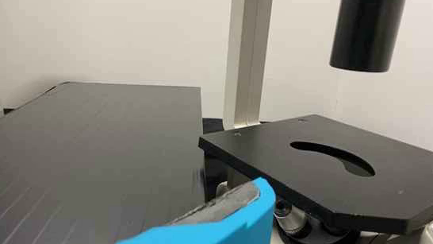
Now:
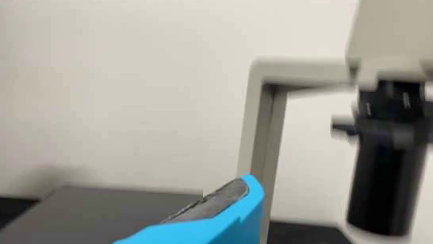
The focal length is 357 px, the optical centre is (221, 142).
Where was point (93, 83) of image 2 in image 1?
out of view
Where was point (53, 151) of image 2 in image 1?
[50, 59]
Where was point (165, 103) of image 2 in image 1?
[158, 3]
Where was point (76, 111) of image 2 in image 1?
[68, 16]
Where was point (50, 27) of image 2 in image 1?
out of view
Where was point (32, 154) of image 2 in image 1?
[30, 63]
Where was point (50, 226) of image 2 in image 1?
[55, 110]
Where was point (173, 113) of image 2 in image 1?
[167, 14]
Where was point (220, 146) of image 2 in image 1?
[217, 48]
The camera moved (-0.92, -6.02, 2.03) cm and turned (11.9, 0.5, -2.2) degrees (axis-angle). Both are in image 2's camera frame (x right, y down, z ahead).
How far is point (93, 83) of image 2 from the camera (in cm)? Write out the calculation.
Same point in image 1: out of view, so can't triangulate
Depth by eye ≈ 94.0 cm
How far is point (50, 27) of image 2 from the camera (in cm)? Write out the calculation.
Same point in image 1: out of view, so can't triangulate
Depth by eye ≈ 91.6 cm
